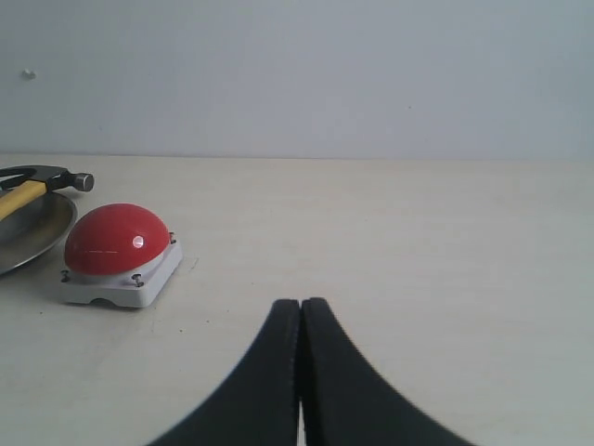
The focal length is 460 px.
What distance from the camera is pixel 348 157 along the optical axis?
0.702m

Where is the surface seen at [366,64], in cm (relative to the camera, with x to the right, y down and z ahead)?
(9.7, -19.4, 63.0)

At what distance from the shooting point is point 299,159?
707mm

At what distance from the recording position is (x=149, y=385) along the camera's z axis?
341 mm

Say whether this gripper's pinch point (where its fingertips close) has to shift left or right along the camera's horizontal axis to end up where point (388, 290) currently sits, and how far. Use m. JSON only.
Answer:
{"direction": "right", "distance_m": 0.086}

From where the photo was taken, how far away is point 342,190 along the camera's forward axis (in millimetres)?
615

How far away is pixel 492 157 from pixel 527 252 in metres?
0.242

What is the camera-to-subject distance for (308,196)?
601 mm

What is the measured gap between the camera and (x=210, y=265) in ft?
1.543

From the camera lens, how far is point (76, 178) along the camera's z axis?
580 millimetres

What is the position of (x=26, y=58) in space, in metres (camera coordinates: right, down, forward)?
(-0.384, -0.212, 0.660)

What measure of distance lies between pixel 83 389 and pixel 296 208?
311mm

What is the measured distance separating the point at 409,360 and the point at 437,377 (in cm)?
2.4

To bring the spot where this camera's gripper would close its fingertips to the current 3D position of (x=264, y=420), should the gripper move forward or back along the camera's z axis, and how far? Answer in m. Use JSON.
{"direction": "back", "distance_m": 0.054}

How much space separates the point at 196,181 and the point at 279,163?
5.15 inches

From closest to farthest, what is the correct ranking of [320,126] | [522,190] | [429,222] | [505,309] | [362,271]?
[505,309] < [362,271] < [429,222] < [522,190] < [320,126]

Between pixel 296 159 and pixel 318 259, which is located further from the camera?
pixel 296 159

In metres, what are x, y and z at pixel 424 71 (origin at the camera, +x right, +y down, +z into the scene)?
(0.176, -0.185, 0.628)

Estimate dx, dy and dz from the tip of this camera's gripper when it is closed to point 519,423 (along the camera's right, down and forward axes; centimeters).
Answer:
(14.8, 11.1, 18.9)

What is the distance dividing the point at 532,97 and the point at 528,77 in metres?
0.029

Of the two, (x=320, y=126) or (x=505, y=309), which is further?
(x=320, y=126)

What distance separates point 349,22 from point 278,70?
0.113 m

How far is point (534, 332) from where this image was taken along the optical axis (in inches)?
15.09

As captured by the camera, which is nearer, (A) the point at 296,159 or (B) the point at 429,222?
(B) the point at 429,222

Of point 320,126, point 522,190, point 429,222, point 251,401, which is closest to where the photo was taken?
point 251,401

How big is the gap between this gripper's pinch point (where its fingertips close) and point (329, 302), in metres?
0.304

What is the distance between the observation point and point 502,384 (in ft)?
1.107
